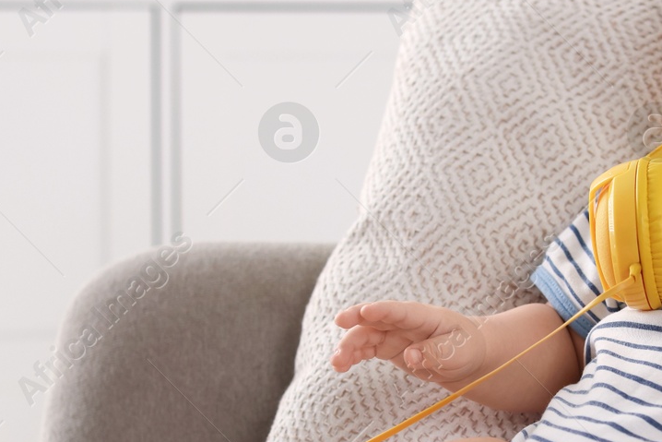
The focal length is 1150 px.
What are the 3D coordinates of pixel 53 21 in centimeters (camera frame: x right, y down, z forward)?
(-37, -27, 164)

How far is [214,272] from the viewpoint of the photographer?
102 cm

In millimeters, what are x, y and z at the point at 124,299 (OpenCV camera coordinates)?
(-175, 68, 1008)

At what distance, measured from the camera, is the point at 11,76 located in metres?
1.63

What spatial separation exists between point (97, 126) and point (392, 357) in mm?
953

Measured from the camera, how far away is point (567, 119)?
92 centimetres

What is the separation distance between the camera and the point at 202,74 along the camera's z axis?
166cm

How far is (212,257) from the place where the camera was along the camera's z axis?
1.04 meters

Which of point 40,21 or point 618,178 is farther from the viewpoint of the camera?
point 40,21

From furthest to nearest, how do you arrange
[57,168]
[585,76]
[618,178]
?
[57,168] → [585,76] → [618,178]

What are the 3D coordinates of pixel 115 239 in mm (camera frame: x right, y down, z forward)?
(-293, 27, 1636)

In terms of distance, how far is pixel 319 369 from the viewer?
0.88 meters

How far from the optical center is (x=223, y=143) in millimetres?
1654

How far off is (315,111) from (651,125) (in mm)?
801

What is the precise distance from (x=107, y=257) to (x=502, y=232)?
86 cm

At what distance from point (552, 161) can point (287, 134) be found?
783 mm

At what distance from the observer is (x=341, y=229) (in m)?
1.66

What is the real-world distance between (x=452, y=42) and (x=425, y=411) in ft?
1.07

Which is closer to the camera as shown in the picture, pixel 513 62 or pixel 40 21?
pixel 513 62

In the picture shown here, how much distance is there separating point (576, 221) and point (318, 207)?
843 mm

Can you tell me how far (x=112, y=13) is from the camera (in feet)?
5.40

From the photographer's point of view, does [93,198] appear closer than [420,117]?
No

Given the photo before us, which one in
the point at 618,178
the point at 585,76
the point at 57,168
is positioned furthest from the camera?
the point at 57,168
